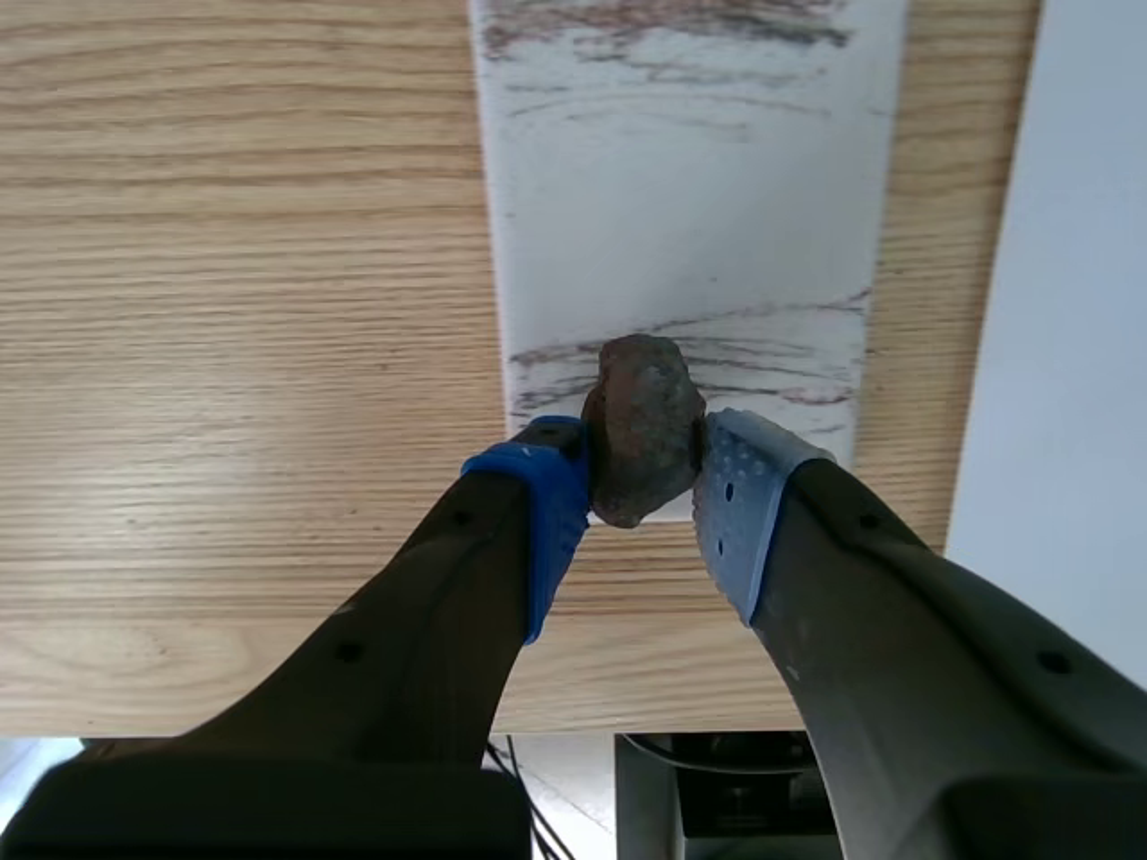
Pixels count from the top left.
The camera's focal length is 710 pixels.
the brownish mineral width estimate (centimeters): 2.0
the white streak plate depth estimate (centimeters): 10.5
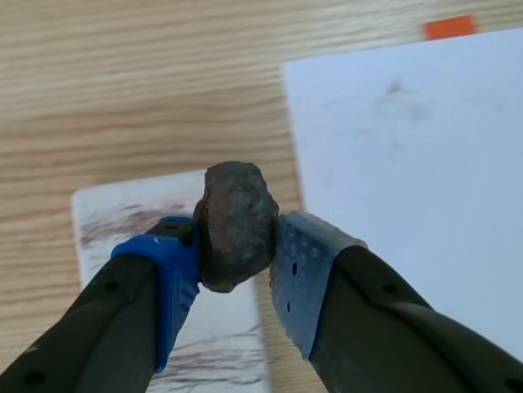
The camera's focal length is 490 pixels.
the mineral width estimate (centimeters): 2.1
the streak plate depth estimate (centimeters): 16.5
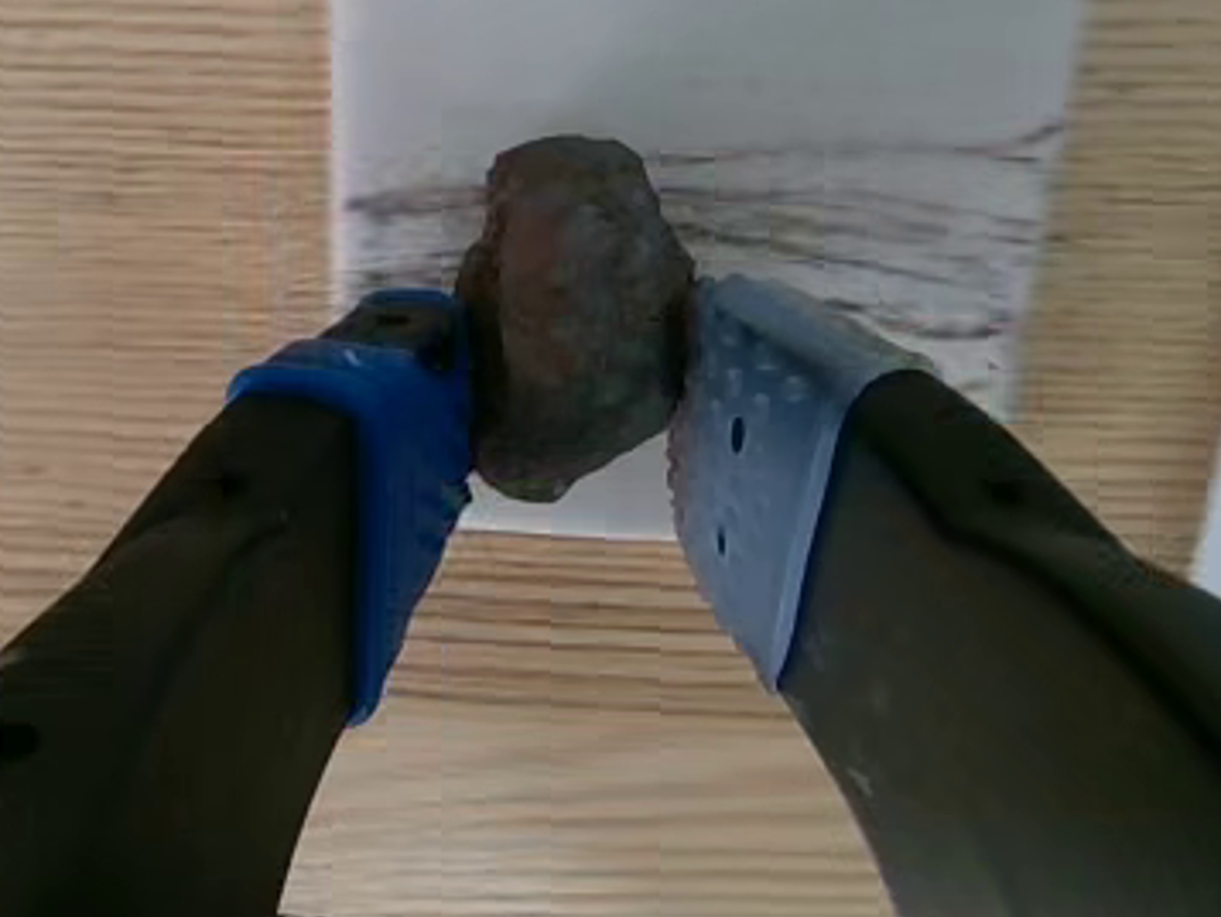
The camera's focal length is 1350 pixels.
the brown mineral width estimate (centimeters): 2.1
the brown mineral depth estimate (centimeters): 12.4
